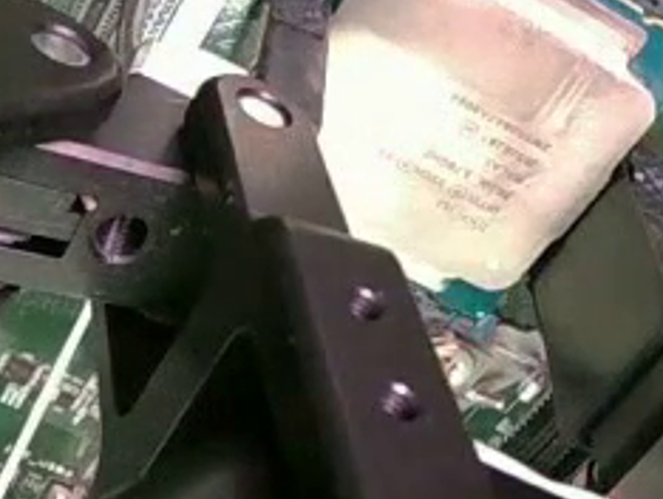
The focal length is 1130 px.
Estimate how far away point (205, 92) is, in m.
0.111
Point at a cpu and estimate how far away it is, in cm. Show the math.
Location: (494, 163)
Opposite edges: (329, 21), (600, 186)
Size in the image = √((600 − 329)² + (186 − 21)²) = 317 px
True size ≈ 4.1 cm
Distance = focal length × true size / size in the image = 1130 × 4.1 / 317 = 14.6 cm
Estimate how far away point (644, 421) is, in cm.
12.0
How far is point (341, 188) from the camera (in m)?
0.151
